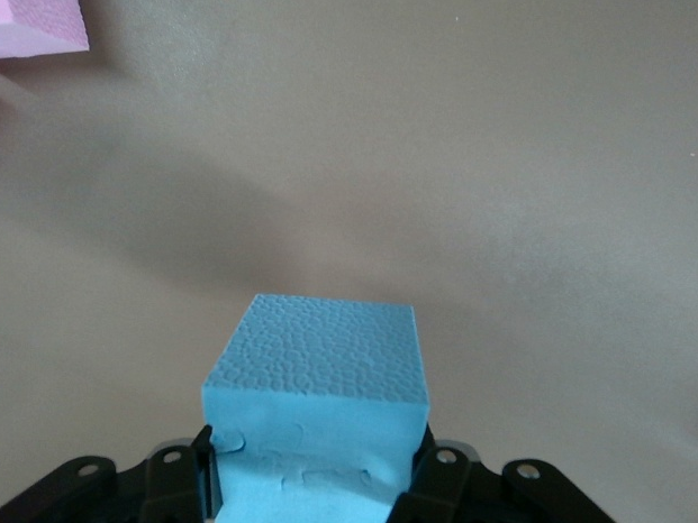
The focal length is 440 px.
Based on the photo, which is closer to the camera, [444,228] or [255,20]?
[255,20]

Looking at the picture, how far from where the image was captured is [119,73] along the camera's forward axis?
247mm

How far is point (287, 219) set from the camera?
0.27 metres

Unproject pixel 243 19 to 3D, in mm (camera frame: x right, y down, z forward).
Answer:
(-59, -134, 241)

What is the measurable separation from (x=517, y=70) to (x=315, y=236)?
15.4 centimetres

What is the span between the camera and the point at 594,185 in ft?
0.90

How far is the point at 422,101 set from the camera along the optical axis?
256mm

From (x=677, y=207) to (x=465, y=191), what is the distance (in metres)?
0.14

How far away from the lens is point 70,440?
1.024 feet

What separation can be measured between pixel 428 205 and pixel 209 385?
0.636 feet

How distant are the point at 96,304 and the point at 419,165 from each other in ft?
0.75

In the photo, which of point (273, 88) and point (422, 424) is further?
point (273, 88)

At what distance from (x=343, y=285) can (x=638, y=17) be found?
23.2 cm

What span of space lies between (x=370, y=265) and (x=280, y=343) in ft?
0.51

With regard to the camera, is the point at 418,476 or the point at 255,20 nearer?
the point at 418,476

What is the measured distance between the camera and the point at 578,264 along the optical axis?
0.942 feet

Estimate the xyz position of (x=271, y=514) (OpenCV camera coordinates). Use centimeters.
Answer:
(-2.2, 7.3, 12.4)

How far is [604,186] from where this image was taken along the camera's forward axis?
0.27 metres

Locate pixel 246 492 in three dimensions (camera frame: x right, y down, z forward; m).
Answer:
(-0.029, 0.065, 0.122)

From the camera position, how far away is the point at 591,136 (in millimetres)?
265

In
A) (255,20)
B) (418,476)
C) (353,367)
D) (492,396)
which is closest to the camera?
(418,476)

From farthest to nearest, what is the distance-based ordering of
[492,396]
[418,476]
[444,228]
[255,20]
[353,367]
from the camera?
[492,396], [444,228], [255,20], [353,367], [418,476]

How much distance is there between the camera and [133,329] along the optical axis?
29.0cm
